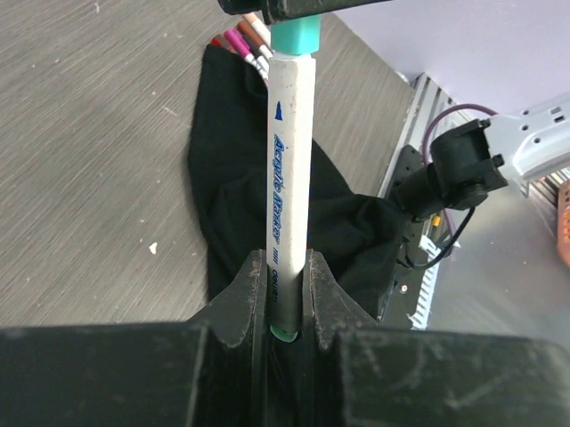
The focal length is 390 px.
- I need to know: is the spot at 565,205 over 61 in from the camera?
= nope
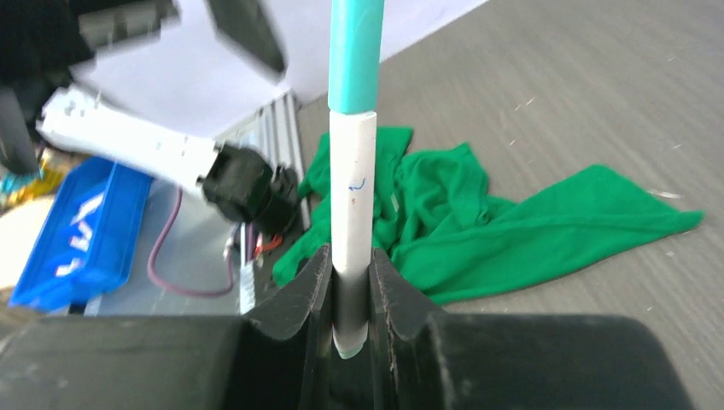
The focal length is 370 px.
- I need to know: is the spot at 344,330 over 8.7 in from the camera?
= nope
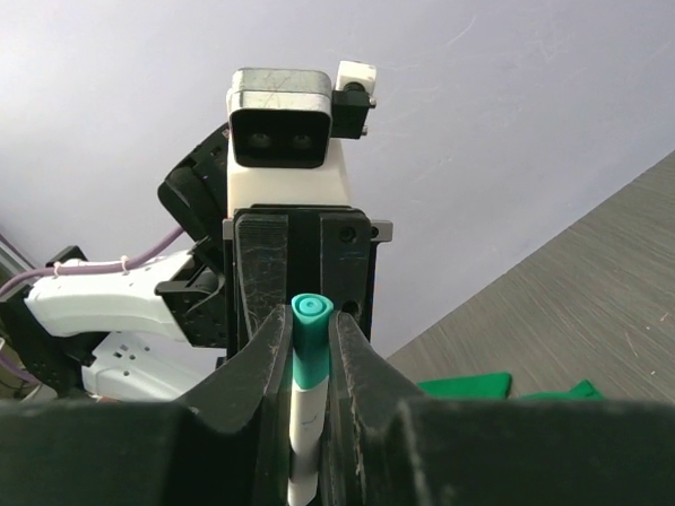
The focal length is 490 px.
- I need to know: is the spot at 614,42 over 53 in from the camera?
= nope
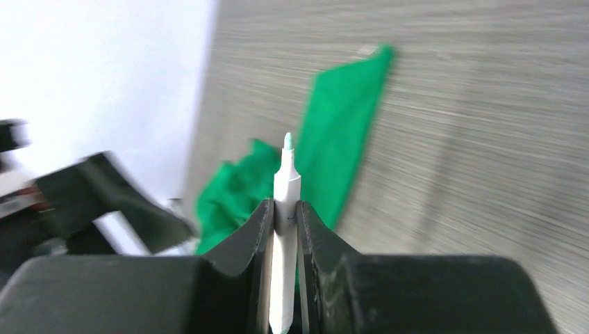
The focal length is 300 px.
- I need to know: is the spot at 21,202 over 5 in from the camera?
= yep
